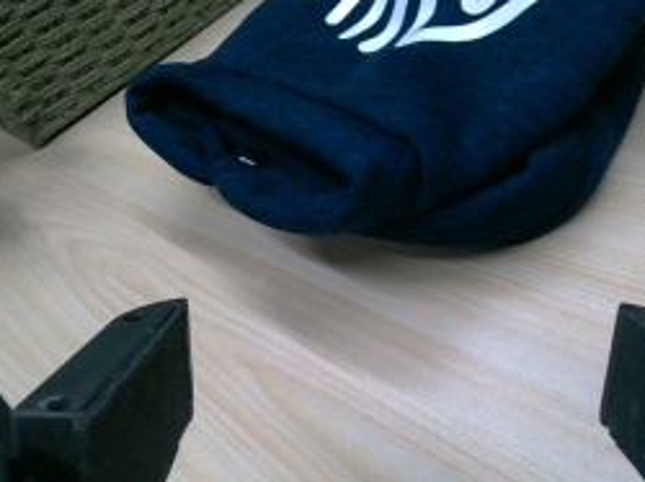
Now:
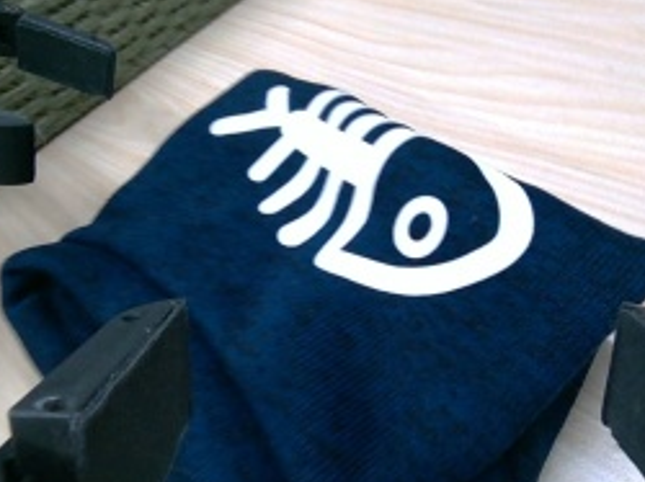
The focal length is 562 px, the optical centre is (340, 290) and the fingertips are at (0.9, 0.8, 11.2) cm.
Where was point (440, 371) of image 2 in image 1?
[515, 67]
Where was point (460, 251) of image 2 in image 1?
out of view
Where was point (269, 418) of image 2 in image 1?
[375, 106]
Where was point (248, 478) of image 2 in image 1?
[366, 130]
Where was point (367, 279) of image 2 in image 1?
[444, 37]
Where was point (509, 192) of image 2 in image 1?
out of view
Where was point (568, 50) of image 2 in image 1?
out of view
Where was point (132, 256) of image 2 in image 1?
[239, 66]
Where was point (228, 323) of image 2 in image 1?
[327, 82]
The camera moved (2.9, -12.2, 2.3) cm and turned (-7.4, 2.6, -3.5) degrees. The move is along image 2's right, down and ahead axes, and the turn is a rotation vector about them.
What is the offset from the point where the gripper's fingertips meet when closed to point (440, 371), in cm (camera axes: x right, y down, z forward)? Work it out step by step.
In image 1: (515, 67)
Lens distortion: small
Corrected for the turn = (515, 67) rotated by (7.4, -2.6, 3.5) degrees = (513, -7)
Shift in y = -7 − 371 = -378 px
Pixels from centre = -7 − 290 = -297 px
Depth = (focal length × move down − pixels from centre × move ahead) / shift = (562 × (-12.2) − (-297) × 2.3) / (-378) = (-6856.4 − (-683.1)) / (-378) = -6173.3 / (-378) = 16.3 cm
Right of the camera = (x − centre x) × depth / focal length = (440 − 340) × 16.3 / 562 = 2.9 cm
Down from the camera = (y − centre y) × depth / focal length = (371 − 290) × 16.3 / 562 = 2.3 cm
Offset = (right, down, depth) − fingertips = (2.9, 2.3, 16.3) − (0.9, 0.8, 11.2) = (2.0, 1.5, 5.1) cm
Between the fingers? no
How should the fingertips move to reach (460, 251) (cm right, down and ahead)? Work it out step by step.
In image 1: out of view, so can't triangulate
Estimated depth ≈ 17.0 cm
Right of the camera = (x − centre x) × depth / focal length = (460 − 340) × 17.0 / 562 = 3.6 cm
Down from the camera = (y − centre y) × depth / focal length = (251 − 290) × 17.0 / 562 = -1.2 cm
Offset = (right, down, depth) − fingertips = (3.6, -1.2, 17.0) − (0.9, 0.8, 11.2) = (2.7, -2.0, 5.8) cm
Between the fingers? no
